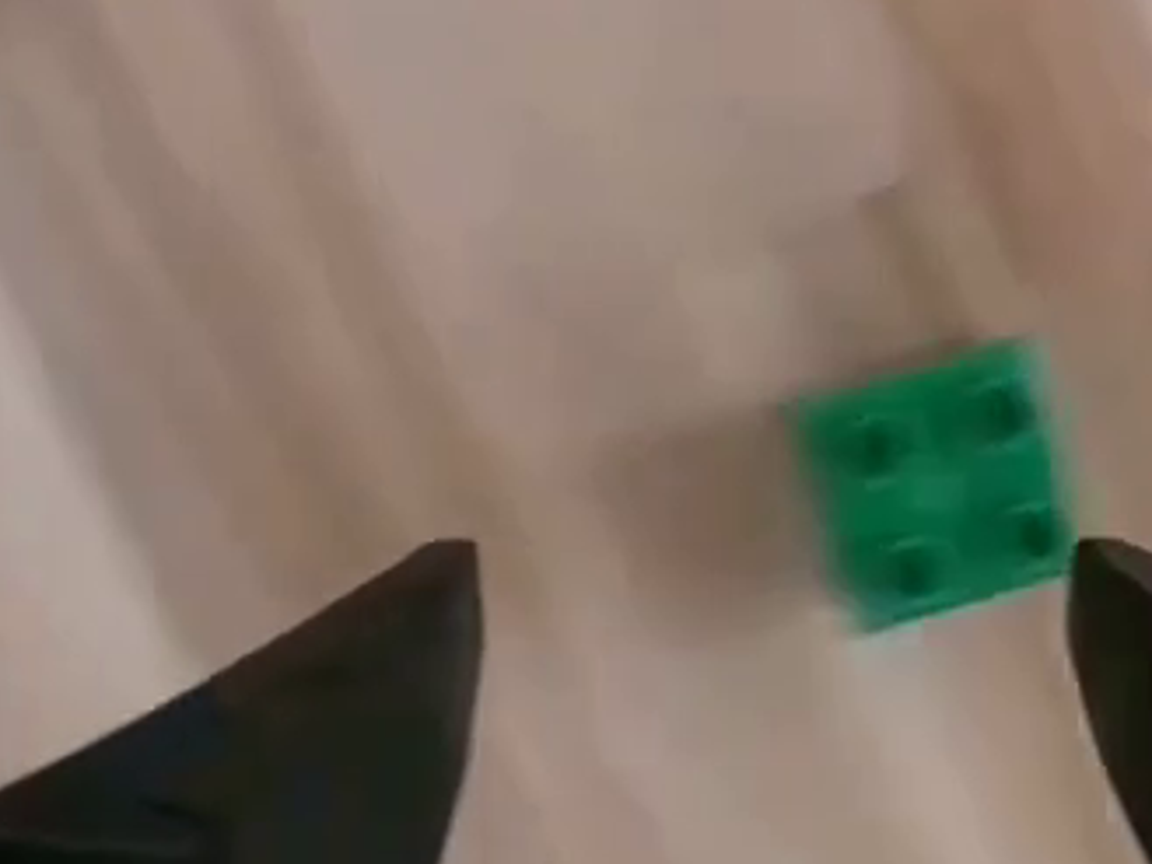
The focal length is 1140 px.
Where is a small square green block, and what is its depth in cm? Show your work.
Location: (926, 445)
Endpoints: (823, 520), (1055, 452)
Apparent span = sqrt((1055 - 823)^2 + (520 - 452)^2) = 242 px
Real span: about 3.3 cm
Distance = focal length * real span / apparent span = 1140 * 3.3 / 242 = 15.5 cm
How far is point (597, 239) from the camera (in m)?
0.168
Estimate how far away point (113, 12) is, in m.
0.164
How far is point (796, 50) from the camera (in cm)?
16.7
